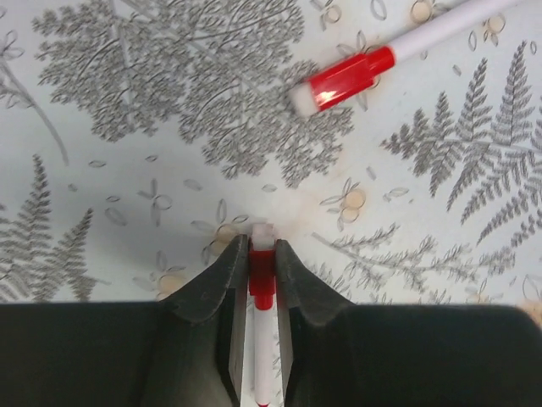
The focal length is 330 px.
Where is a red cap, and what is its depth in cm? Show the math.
Position in the image: (352, 75)
Edges: (314, 95), (393, 55)
Span in the image = √((393 - 314)² + (95 - 55)²) = 89 px
Actual span ≈ 3.4 cm
Distance = focal length × actual span / span in the image = 330 × 3.4 / 89 = 12.6 cm
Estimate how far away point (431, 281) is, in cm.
18.0
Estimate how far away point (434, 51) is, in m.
0.134
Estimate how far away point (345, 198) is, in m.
0.153
